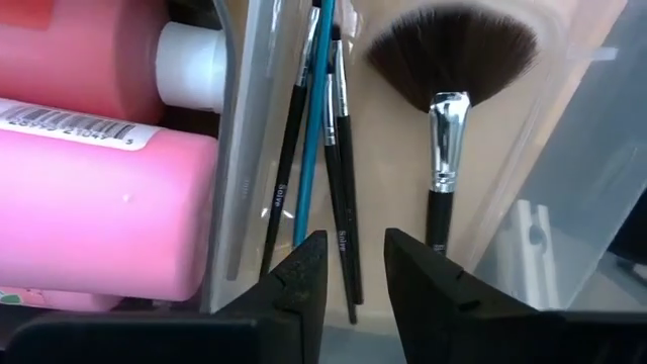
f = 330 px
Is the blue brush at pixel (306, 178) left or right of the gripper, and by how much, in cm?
Left 2.0 cm
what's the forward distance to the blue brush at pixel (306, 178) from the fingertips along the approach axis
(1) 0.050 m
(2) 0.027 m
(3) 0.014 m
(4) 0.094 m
(1)
